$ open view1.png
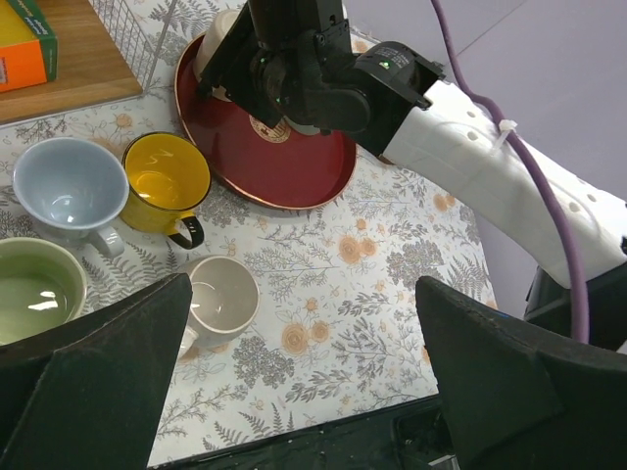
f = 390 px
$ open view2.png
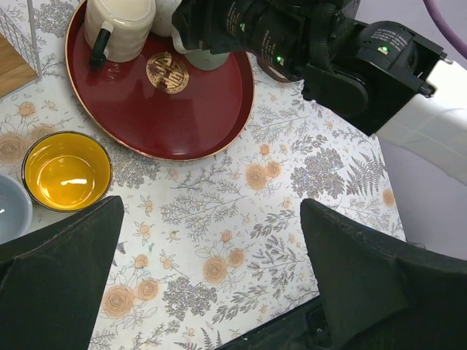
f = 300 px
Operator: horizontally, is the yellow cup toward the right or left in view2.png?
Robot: Left.
